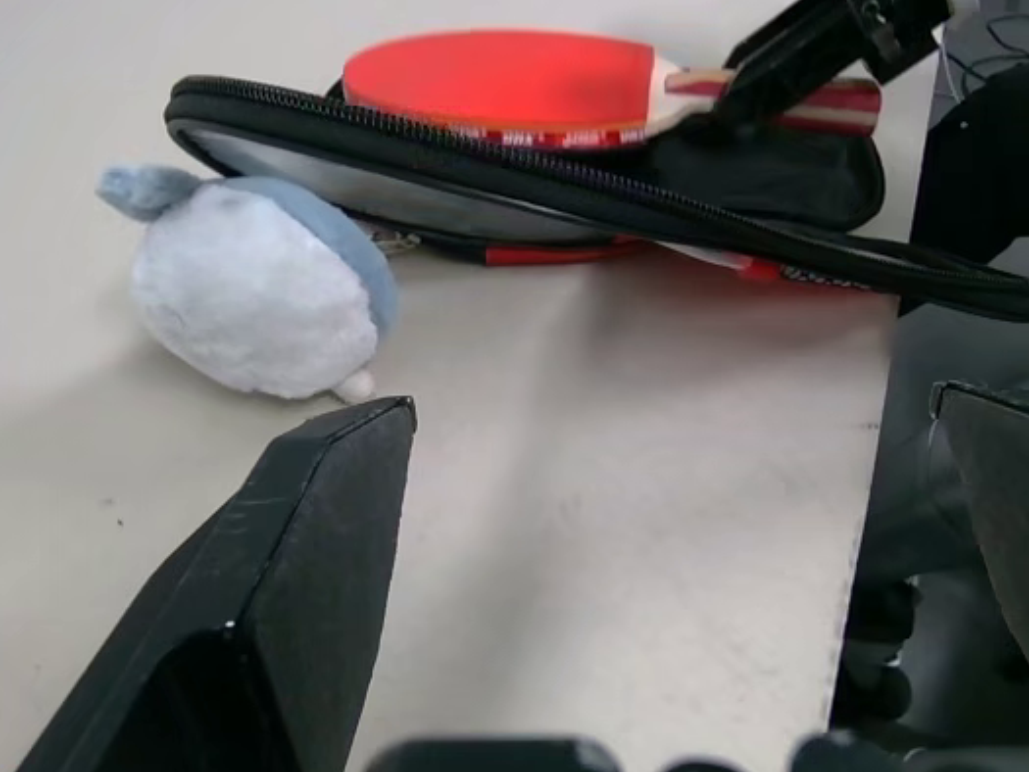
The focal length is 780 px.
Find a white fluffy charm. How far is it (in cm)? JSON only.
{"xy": [263, 287], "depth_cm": 20.0}
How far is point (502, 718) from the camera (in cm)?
17.7
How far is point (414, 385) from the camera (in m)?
0.242
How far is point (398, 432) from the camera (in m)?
0.101
